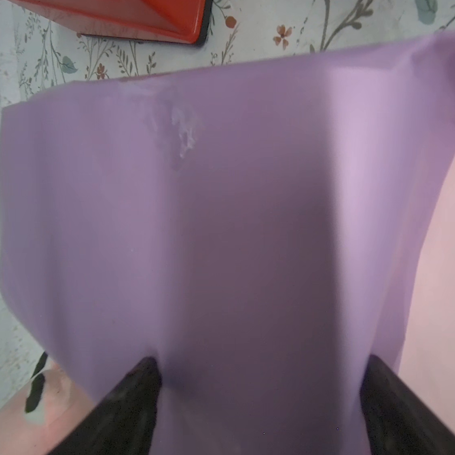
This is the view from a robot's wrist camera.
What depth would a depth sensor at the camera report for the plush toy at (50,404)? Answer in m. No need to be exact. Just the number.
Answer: 0.22
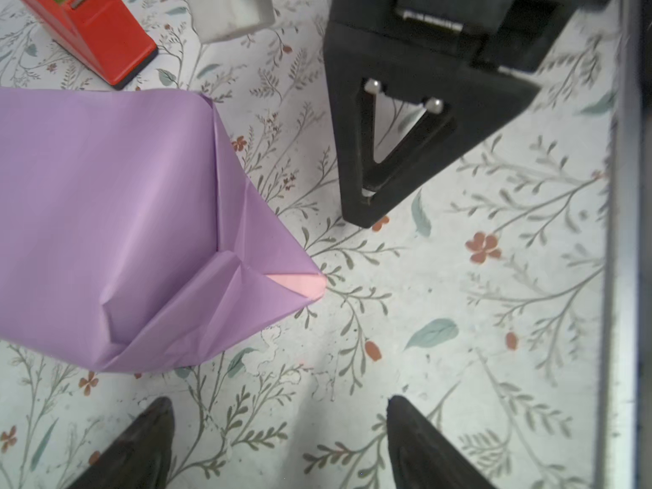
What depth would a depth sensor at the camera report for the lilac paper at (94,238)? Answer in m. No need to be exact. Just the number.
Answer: 0.13
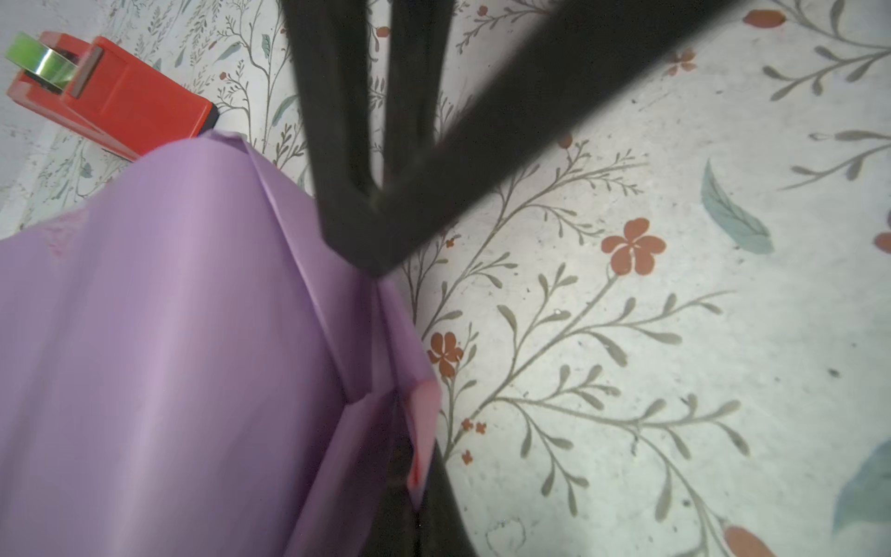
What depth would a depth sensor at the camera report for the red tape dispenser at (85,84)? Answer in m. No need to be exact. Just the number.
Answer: 0.18
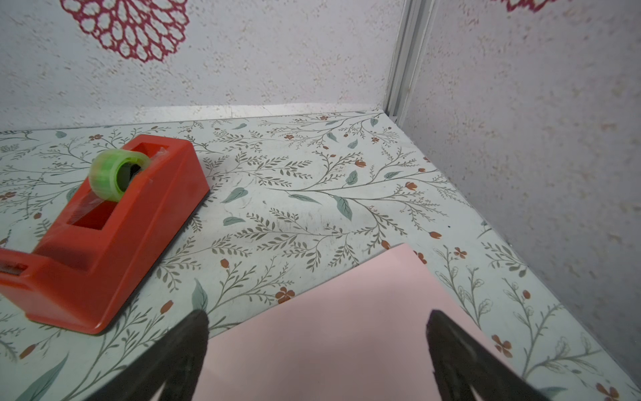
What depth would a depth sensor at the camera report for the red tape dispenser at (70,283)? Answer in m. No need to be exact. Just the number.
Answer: 0.14
